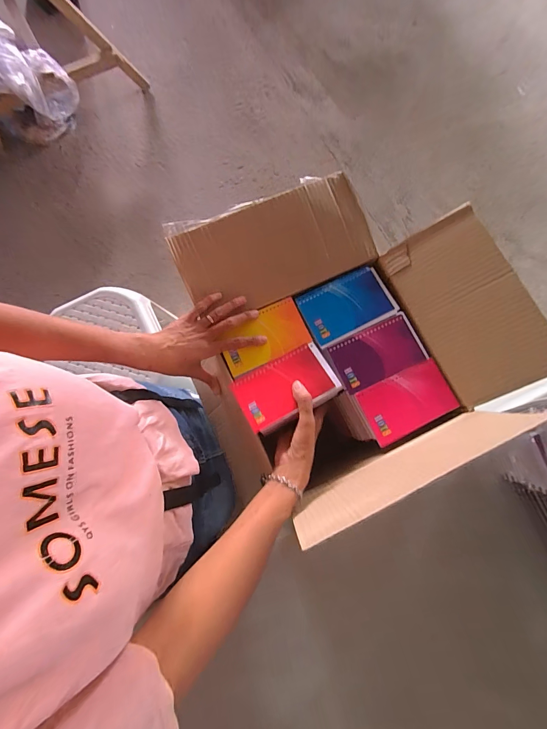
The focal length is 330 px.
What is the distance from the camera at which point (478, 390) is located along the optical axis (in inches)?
18.78

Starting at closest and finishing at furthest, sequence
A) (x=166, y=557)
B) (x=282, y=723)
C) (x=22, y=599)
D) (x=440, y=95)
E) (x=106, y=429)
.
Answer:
1. (x=22, y=599)
2. (x=106, y=429)
3. (x=166, y=557)
4. (x=282, y=723)
5. (x=440, y=95)

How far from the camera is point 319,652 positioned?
0.444 meters

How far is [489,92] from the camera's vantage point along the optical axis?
1.460 m

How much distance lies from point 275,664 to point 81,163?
1.863 meters

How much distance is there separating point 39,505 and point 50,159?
1804 mm

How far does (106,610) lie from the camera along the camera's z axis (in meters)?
0.219

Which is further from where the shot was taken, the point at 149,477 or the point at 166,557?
the point at 166,557

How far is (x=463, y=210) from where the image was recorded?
47.5cm

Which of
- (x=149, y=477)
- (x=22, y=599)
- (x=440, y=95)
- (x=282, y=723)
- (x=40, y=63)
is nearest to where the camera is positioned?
(x=22, y=599)

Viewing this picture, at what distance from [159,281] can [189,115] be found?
2.731 feet

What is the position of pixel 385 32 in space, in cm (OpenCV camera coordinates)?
(51.2, -152.1, 152.9)

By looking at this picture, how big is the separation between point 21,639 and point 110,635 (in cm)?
6.1

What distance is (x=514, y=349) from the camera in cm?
46.1

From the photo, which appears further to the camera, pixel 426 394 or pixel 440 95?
pixel 440 95

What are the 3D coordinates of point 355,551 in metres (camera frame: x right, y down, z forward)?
(0.121, 0.277, 0.494)

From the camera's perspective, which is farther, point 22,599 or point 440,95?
point 440,95

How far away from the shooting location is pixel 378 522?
504mm

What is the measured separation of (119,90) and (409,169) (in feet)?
4.545

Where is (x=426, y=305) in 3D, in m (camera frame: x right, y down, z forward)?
(0.231, -0.089, 0.505)

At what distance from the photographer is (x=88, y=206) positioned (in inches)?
58.44

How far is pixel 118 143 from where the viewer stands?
1.558m

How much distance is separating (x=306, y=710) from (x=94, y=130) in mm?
2056
